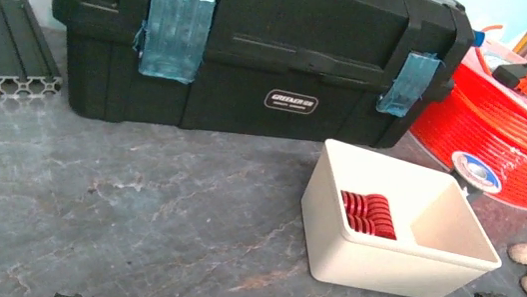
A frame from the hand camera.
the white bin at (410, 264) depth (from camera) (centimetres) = 30.4
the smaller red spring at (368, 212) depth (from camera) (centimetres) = 37.1
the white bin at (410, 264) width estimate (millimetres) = 175
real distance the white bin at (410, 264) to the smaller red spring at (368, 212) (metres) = 0.079
